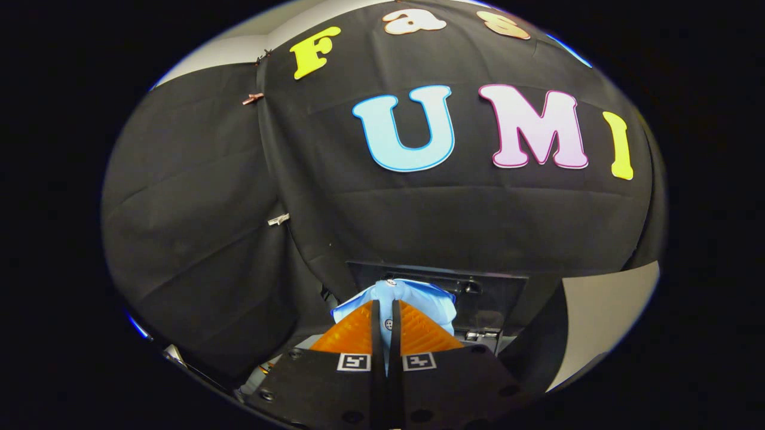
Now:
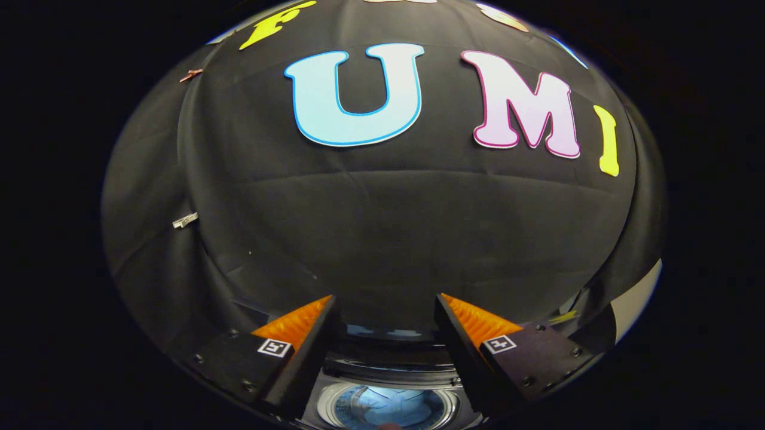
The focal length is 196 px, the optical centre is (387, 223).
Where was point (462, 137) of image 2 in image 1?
[486, 161]
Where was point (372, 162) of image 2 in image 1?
[425, 181]
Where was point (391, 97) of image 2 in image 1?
[433, 135]
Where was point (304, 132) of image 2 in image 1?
[378, 162]
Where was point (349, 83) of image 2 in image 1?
[402, 123]
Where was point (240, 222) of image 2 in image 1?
[327, 221]
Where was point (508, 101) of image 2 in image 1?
[518, 129]
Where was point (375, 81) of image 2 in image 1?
[420, 121]
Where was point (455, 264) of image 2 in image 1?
[487, 254]
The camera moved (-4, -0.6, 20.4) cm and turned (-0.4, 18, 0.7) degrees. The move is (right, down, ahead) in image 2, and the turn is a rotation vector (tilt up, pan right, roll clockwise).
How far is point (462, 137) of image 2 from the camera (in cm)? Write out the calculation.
Same point in image 1: (486, 161)
Lens distortion: too large to triangulate
Estimated depth: about 35.0 cm
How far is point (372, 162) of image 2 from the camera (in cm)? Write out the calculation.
Same point in image 1: (425, 181)
Lens distortion: too large to triangulate
Estimated depth: about 39.0 cm
